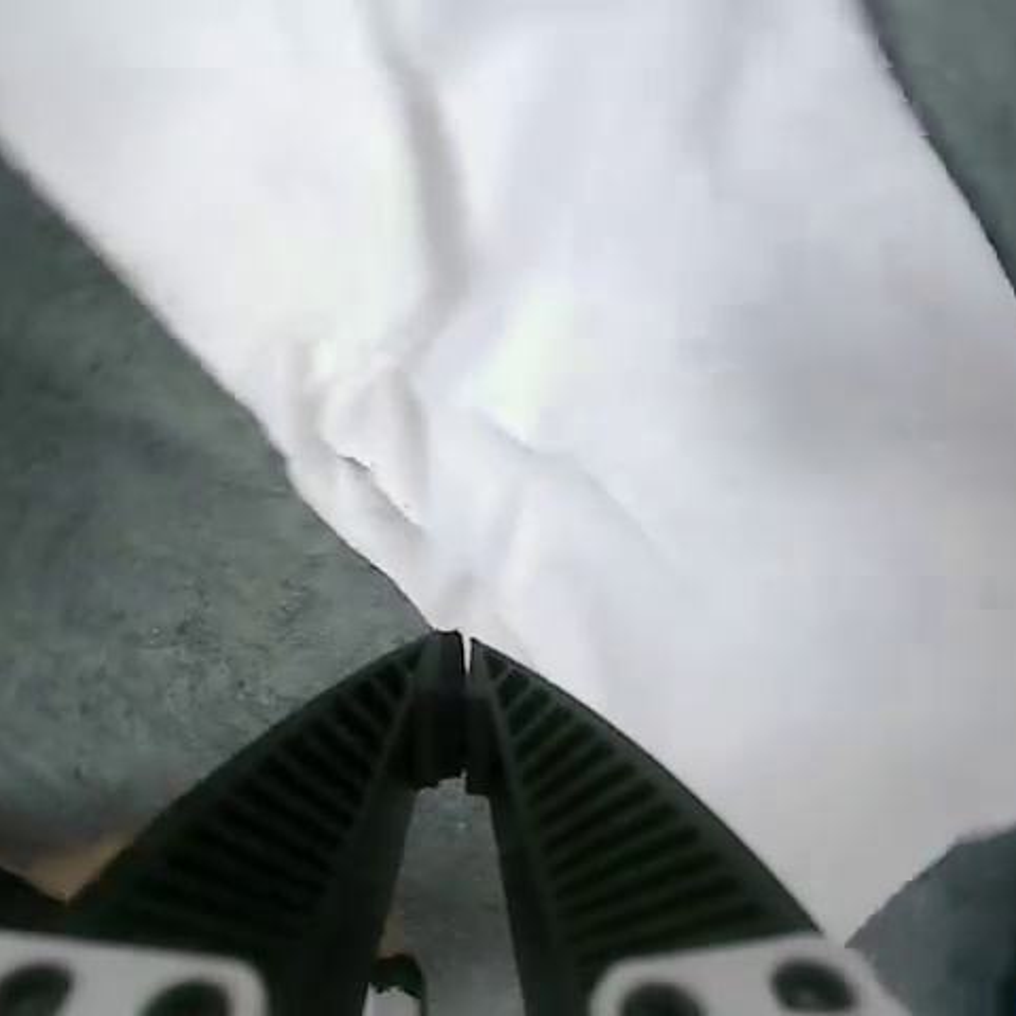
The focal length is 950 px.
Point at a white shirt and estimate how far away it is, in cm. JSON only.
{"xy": [718, 424], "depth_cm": 21.3}
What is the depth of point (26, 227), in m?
0.20
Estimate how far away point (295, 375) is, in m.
0.21
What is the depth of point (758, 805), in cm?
25.4
